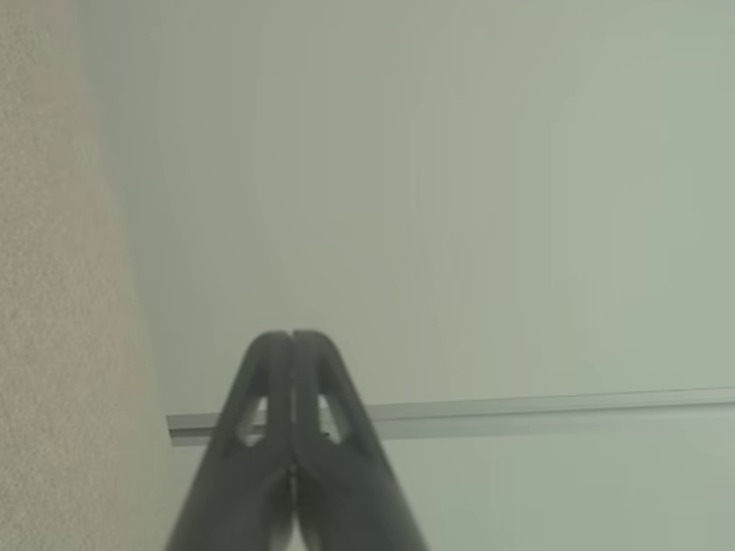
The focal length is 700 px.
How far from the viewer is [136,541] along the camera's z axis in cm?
41.9

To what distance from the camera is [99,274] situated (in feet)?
1.244

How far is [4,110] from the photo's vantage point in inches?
10.74

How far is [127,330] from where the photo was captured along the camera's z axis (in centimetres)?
42.4
